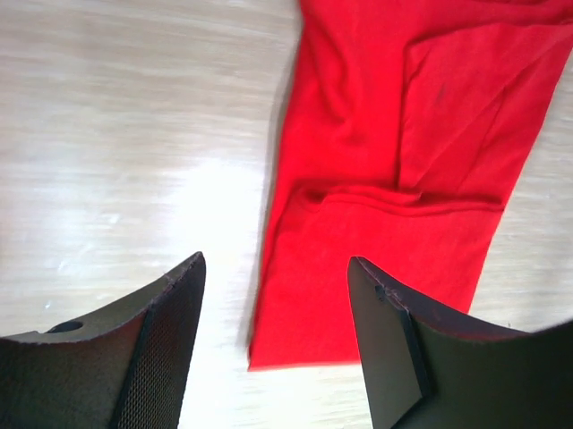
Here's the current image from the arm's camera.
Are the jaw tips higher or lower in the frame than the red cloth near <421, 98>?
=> In the frame, the jaw tips appear lower than the red cloth near <421, 98>.
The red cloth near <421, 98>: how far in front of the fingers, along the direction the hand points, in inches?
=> Only counting the approach direction, the red cloth near <421, 98> is forward of the fingertip plane by 6.9 in.
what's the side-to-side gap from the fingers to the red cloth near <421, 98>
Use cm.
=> The off-center distance of the red cloth near <421, 98> from the gripper centerline is 11.5 cm to the right.
